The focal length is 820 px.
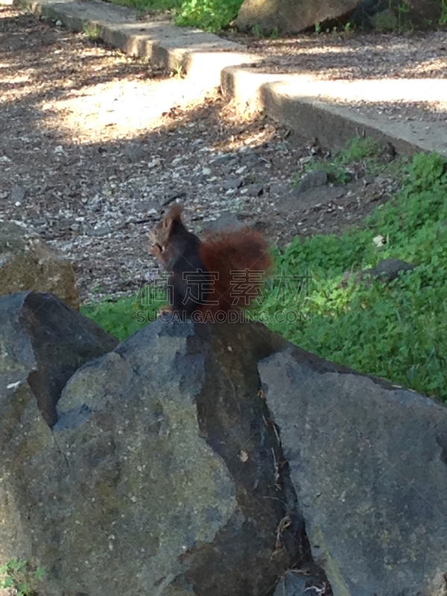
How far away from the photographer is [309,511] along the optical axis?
2576mm

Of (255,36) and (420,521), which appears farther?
(255,36)

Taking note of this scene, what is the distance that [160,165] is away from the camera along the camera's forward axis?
26.2 feet

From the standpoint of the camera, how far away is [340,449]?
2.61m

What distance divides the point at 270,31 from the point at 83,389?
7969 mm

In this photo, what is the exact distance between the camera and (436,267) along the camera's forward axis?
4594 mm

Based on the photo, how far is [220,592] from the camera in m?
2.61

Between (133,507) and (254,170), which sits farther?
(254,170)

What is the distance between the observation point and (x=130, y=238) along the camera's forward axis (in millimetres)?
6879

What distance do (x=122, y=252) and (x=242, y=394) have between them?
4.02m

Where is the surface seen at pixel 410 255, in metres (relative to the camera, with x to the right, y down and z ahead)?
(1.10, -0.25, 4.85)

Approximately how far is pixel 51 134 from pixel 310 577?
7.28 meters

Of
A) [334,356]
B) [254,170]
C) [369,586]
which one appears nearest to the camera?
[369,586]

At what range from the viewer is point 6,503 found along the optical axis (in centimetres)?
280

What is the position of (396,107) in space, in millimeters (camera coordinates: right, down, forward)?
(1448, -1591, 6875)

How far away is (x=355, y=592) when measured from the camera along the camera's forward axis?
2367 mm

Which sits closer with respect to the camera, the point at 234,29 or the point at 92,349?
the point at 92,349

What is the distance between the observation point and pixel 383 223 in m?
5.57

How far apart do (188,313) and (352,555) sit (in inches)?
39.2

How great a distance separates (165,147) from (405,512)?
6335mm

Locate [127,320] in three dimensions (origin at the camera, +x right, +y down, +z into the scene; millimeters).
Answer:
(-592, 140, 5051)

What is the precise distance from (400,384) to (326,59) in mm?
6001

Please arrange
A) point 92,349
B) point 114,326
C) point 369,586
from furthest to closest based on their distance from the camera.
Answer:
1. point 114,326
2. point 92,349
3. point 369,586
